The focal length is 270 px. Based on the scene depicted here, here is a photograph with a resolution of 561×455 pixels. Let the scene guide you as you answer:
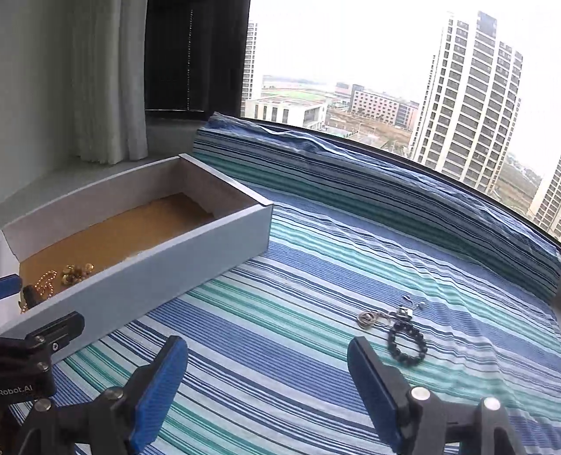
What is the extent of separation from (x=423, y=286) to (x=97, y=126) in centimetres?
106.0

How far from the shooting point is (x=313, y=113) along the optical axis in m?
0.778

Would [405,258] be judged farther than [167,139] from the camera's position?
No

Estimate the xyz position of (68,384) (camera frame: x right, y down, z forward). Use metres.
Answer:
(-0.277, 0.194, 0.221)

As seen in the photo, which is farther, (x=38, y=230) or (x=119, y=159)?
(x=119, y=159)

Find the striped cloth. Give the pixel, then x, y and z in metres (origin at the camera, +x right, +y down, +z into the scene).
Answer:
[271, 313], at (-0.013, 0.126, 0.378)

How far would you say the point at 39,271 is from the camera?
36.0 centimetres

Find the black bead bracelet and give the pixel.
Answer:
[407, 343]

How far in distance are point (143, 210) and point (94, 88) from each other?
1.791ft

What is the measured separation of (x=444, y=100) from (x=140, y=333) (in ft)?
2.932

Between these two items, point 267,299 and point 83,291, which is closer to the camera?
point 83,291

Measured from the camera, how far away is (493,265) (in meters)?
0.552

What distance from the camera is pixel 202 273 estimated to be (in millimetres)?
398

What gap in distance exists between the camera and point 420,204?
1.967 feet

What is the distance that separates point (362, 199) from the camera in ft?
2.122

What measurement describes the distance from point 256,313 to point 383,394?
0.321 m

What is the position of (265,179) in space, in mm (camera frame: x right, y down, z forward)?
(-38, -130, 717)

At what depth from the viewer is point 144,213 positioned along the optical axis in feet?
1.803

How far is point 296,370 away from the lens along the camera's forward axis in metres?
0.307
